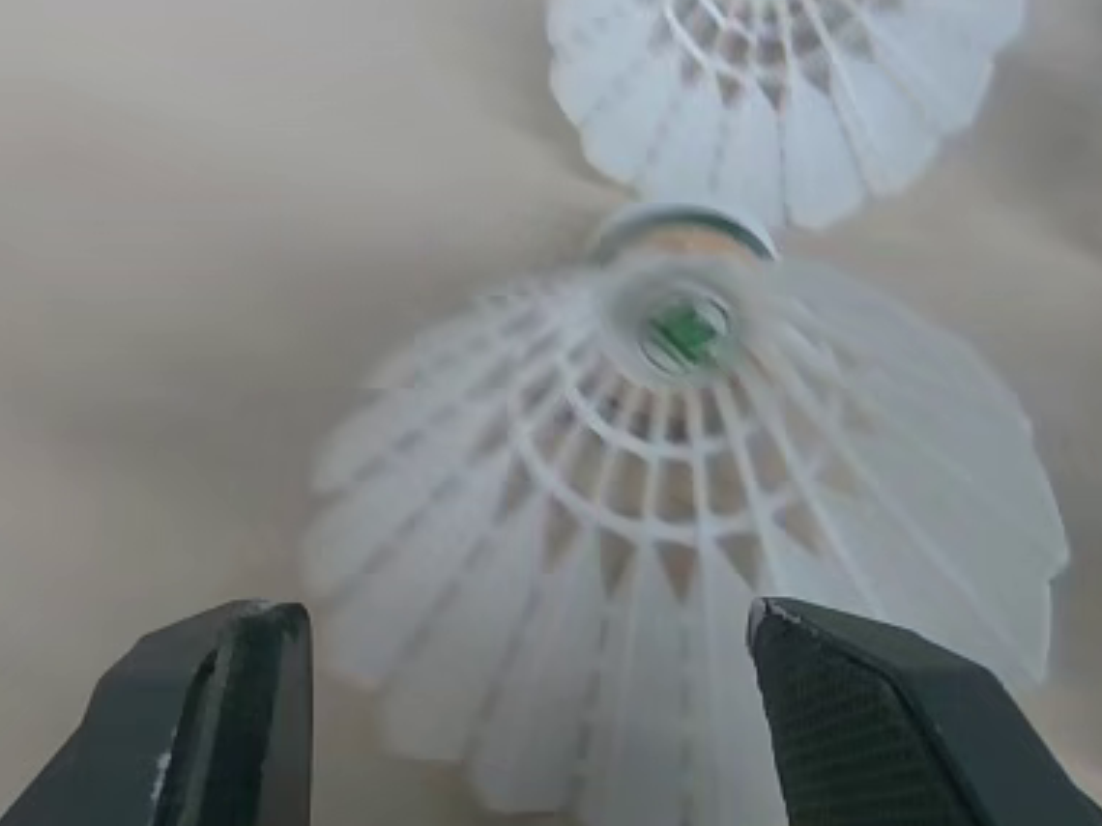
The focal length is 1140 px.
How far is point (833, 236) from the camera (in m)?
0.159
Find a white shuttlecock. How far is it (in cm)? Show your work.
Location: (784, 7)
Endpoints: (549, 28), (1016, 28)
Apparent size = 1016 - 549 = 467 px
Real size ≈ 7.2 cm
Depth = focal length · real size / apparent size = 1140 · 7.2 / 467 = 17.6 cm
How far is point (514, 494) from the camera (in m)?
0.145
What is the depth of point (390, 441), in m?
0.140
